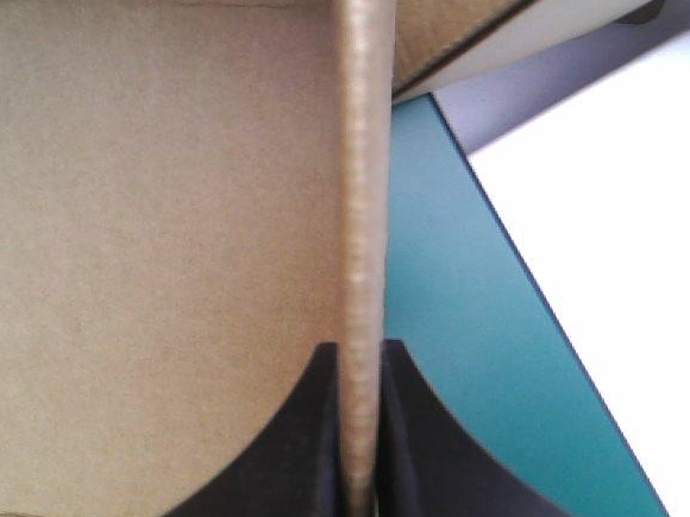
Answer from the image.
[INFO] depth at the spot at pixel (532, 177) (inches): 13.5
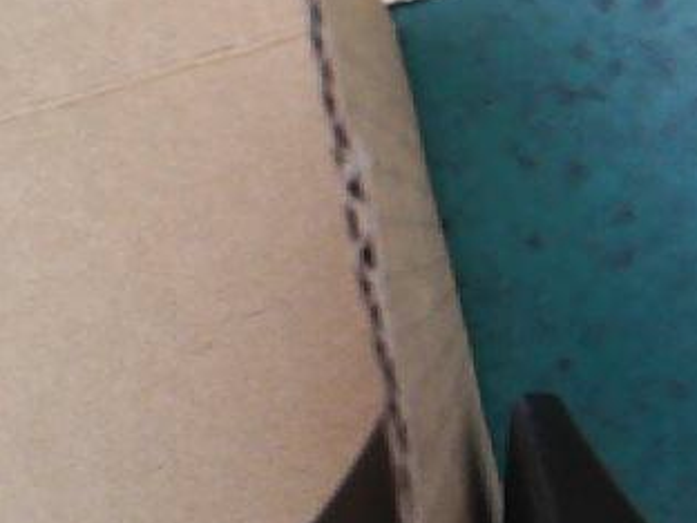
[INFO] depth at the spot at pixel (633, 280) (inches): 6.2
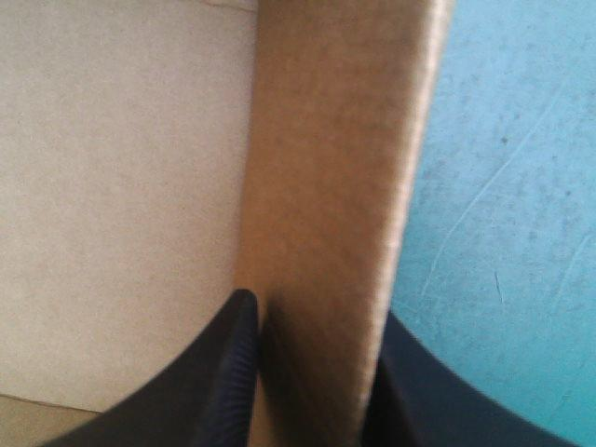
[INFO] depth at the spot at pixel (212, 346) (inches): 3.5
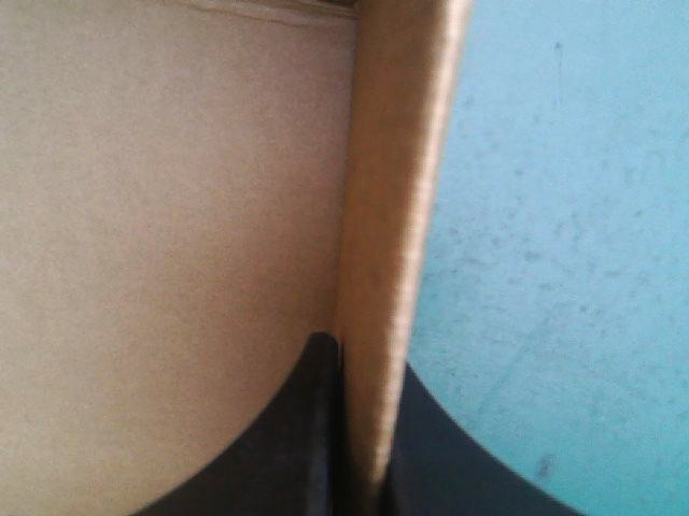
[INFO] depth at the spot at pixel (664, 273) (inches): 7.3
